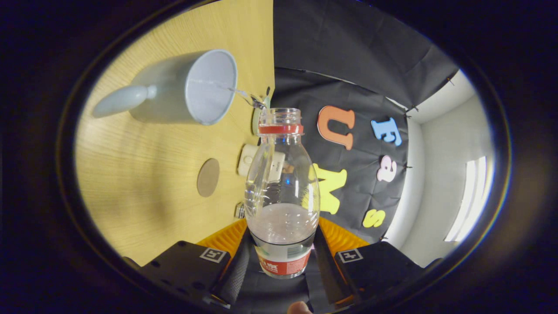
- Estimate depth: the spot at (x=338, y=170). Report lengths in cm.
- It's about 90.4 cm away.
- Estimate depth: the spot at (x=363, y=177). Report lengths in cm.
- It's about 93.7 cm away.
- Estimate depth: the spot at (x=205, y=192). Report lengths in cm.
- It's about 31.9 cm away.
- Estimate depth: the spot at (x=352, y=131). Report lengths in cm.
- It's about 93.4 cm away.
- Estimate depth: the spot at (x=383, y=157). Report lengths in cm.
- It's about 97.4 cm away.
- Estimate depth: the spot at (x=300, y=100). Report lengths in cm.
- It's about 88.4 cm away.
